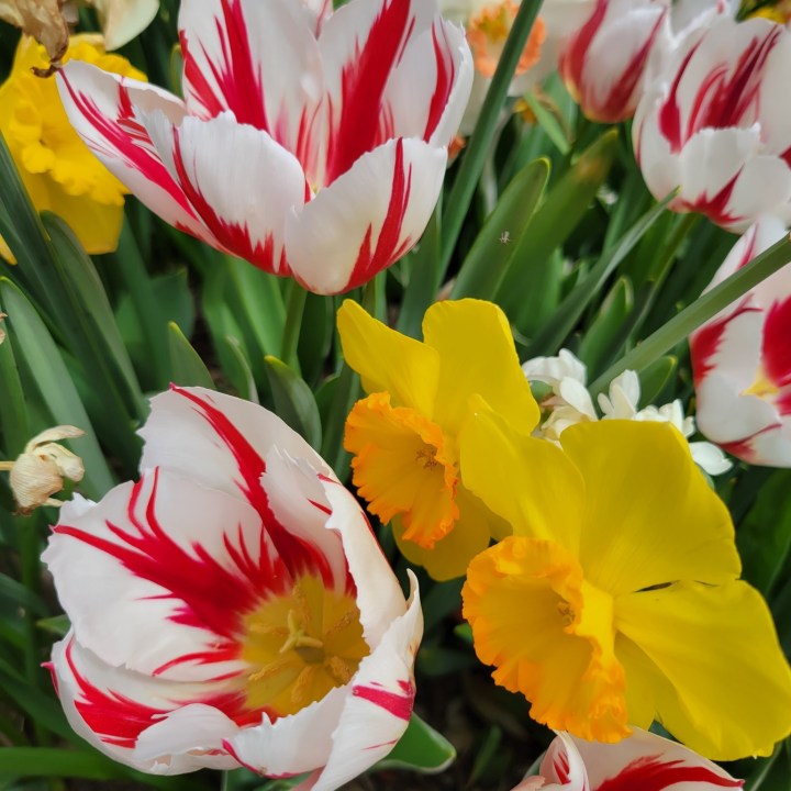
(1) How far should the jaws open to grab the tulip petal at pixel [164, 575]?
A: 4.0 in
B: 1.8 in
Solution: B
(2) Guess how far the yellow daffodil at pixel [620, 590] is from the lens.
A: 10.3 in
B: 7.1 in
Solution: A
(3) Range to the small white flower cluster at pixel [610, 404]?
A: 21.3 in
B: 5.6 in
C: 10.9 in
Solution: C
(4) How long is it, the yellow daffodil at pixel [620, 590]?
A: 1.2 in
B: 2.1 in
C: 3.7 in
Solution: C
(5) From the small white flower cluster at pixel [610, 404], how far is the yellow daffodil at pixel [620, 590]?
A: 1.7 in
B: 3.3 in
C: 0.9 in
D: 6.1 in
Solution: A
